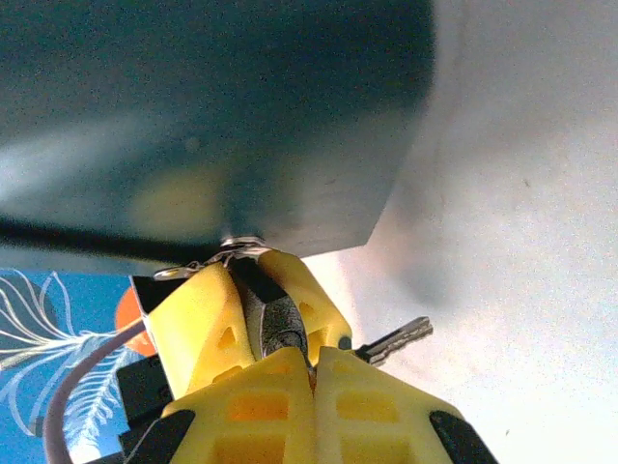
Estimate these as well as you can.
How far apart, point to point, are the key at pixel (398, 338) and the spot at pixel (589, 184), in mm? 77 mm
Need the farther of the key at pixel (398, 338) and the spot at pixel (589, 184) from the camera. The key at pixel (398, 338)
Is the gap between the camera and the spot at pixel (416, 331) smaller than 70 mm? Write 1 for yes and 0 for no. 0
